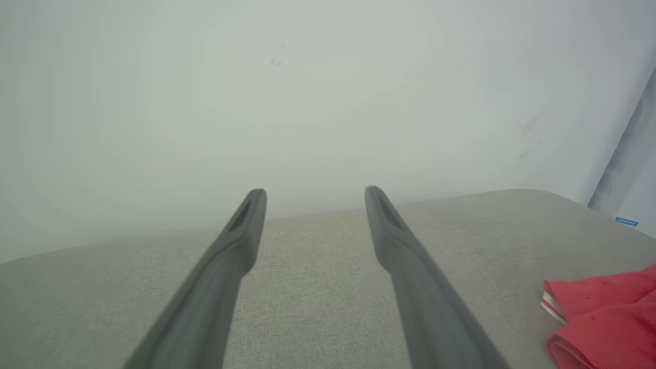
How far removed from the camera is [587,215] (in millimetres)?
469

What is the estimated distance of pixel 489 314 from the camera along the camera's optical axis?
0.852 ft

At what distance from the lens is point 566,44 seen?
641 mm

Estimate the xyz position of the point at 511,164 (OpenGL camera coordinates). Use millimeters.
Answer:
(569, 34, -762)

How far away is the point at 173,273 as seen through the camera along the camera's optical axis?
313 millimetres

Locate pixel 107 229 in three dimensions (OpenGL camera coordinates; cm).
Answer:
(-46.9, -11.7, -52.4)

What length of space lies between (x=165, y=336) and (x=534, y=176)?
1.052m

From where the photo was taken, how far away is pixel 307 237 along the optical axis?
0.388 meters

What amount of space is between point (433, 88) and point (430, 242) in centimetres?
38.9

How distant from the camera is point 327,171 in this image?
0.603 meters

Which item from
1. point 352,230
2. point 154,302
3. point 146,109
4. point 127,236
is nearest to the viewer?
point 154,302

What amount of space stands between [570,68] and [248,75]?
870mm

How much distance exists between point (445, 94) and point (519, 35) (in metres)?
0.237

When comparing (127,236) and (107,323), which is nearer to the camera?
(107,323)

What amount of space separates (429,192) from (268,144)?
0.468m

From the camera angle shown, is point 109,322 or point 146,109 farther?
point 146,109

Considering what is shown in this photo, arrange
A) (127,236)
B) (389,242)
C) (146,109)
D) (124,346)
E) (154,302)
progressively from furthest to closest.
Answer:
(127,236), (146,109), (154,302), (124,346), (389,242)

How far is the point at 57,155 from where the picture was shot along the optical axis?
17.55 inches

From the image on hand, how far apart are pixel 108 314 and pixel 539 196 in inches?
30.13

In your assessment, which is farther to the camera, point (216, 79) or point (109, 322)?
point (216, 79)

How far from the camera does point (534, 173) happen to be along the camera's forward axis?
2.657 ft

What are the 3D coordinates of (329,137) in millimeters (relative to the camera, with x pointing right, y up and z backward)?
(6, 87, -570)

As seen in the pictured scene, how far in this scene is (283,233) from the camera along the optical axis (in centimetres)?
39.8
